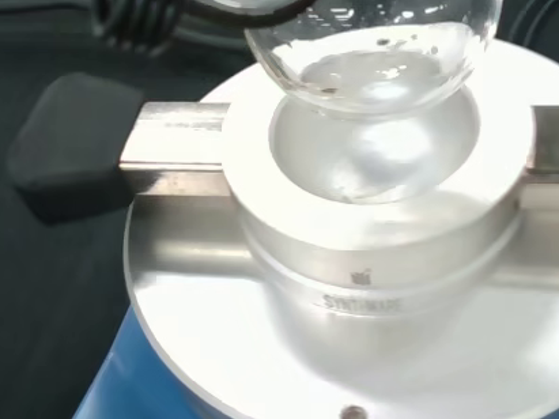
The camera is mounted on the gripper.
Which is the far one, the spot at (15, 90) or the spot at (135, 158)?

the spot at (15, 90)

Find out if the spot at (34, 279) is farther than 6 inches from the camera
Yes or no?

yes

Tell me how far it is between the spot at (15, 90) and the silver heating block located at (377, 333). Round it.

approx. 11 inches

Give the depth of the silver heating block located at (377, 333) relative to the camera. Round it.

approx. 8 inches

Tell me the distance between the camera and the spot at (454, 257). Round it.

approx. 8 inches

